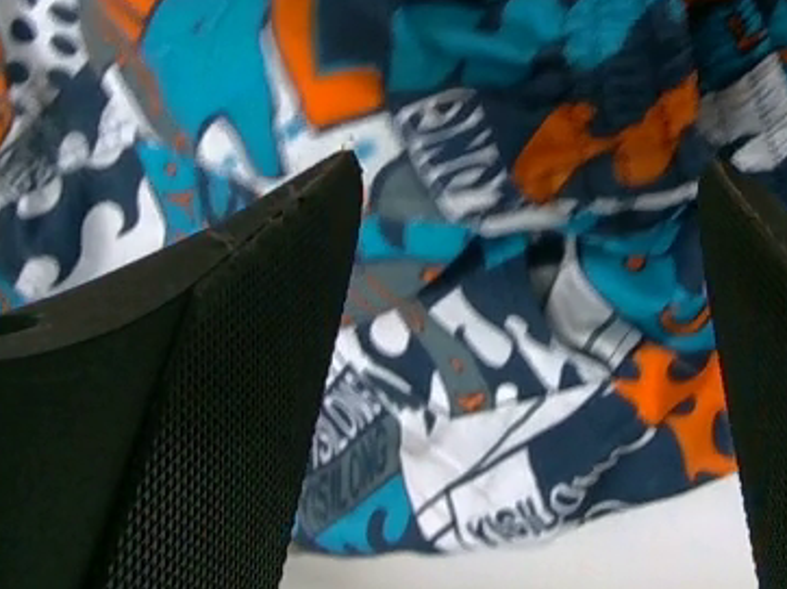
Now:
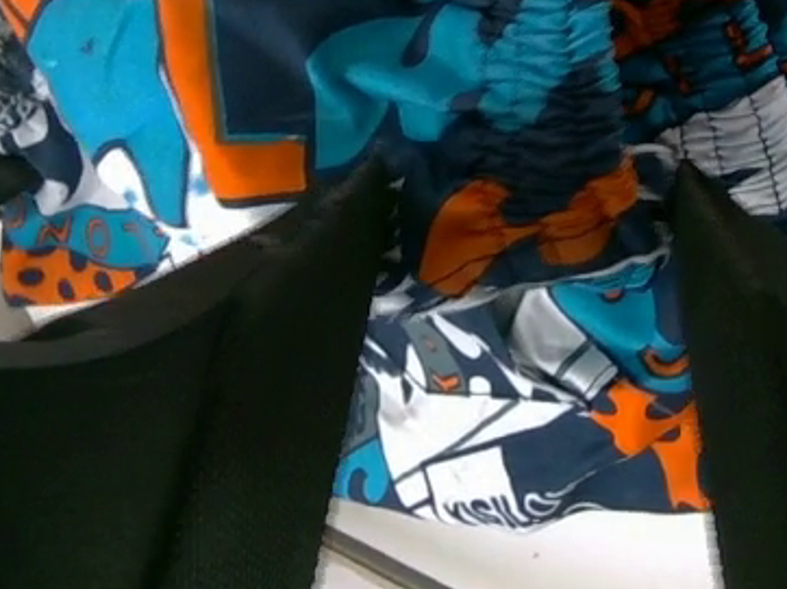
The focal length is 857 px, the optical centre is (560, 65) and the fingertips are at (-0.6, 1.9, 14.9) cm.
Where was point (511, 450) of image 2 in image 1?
[538, 449]
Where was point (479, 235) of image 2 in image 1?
[564, 149]
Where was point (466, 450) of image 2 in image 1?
[491, 464]
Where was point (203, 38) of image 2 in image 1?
[308, 0]
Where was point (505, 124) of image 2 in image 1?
[587, 63]
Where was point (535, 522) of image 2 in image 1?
[559, 523]
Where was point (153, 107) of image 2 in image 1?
[249, 68]
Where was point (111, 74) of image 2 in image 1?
[215, 47]
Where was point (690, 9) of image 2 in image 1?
[700, 6]
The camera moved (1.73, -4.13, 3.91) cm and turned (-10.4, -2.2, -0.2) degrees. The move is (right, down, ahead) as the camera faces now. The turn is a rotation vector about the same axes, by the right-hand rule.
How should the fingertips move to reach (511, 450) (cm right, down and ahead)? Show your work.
In image 1: (538, 449)
Lens distortion: small
Corrected for the turn = (538, 449) rotated by (10.4, 2.2, 0.2) degrees = (570, 274)
Parallax in y = 274 - 450 = -176 px
Pixels from centre = 274 - 65 = 209 px
Depth = (focal length · move down - pixels from centre · move ahead) / parallax = (857 · (-4.13) - 209 · 3.91) / (-176) = (-3539.41 - 817.19) / (-176) = -4356.6 / (-176) = 24.8 cm
Right of the camera ≈ -1.4 cm
Down from the camera ≈ 11.3 cm
Offset = (right, down, depth) - fingertips = (-1.4, 11.3, 24.8) - (-0.6, 1.9, 14.9) = (-0.8, 9.4, 9.9) cm
Between the fingers? no
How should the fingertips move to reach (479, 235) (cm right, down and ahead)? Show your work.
In image 1: (564, 149)
Lens distortion: small
Corrected for the turn = (564, 149) rotated by (10.4, 2.2, 0.2) degrees = (597, -7)
Parallax in y = -7 - 235 = -242 px
Pixels from centre = -7 - 65 = -72 px
Depth = (focal length · move down - pixels from centre · move ahead) / parallax = (857 · (-4.13) - (-72) · 3.91) / (-242) = (-3539.41 - (-281.52)) / (-242) = -3257.89 / (-242) = 13.5 cm
Right of the camera = (x - centre x) · depth / focal length = (479 - 560) · 13.5 / 857 = -1.3 cm
Down from the camera = (y - centre y) · depth / focal length = (235 - 65) · 13.5 / 857 = 2.7 cm
Offset = (right, down, depth) - fingertips = (-1.3, 2.7, 13.5) - (-0.6, 1.9, 14.9) = (-0.7, 0.8, -1.4) cm
Between the fingers? yes
